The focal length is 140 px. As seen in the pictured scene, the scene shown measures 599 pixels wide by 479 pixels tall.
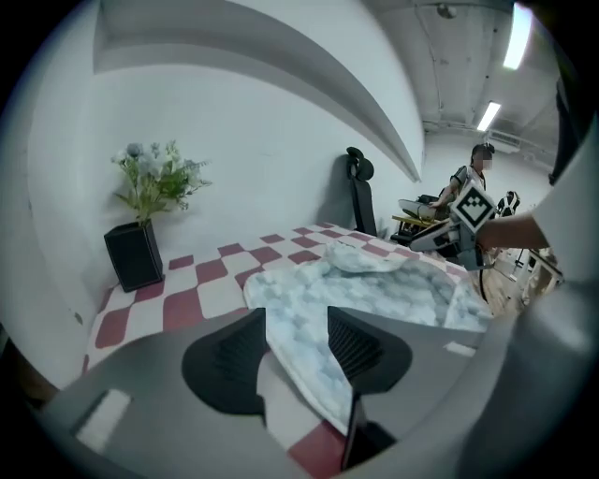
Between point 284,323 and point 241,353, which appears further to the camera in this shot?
point 284,323

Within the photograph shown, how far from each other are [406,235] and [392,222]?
0.53m

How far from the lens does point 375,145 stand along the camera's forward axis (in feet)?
3.26

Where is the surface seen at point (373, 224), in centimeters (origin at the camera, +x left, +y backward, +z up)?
(-54.2, -94.2, 9.8)

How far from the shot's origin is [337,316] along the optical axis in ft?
0.28

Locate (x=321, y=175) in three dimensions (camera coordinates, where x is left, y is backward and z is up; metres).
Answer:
(-0.115, -0.668, 0.318)

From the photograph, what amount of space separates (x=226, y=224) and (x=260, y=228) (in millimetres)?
129

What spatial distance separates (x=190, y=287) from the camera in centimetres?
21.9

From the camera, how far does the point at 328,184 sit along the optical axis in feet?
2.36

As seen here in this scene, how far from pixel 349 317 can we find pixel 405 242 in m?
1.14

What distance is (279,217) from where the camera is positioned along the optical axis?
1.874 ft

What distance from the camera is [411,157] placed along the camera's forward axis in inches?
58.37

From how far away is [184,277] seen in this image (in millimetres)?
244

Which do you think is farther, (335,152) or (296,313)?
(335,152)

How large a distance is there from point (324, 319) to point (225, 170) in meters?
0.46

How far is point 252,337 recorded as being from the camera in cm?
7.8

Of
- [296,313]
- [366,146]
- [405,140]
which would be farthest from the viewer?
[405,140]
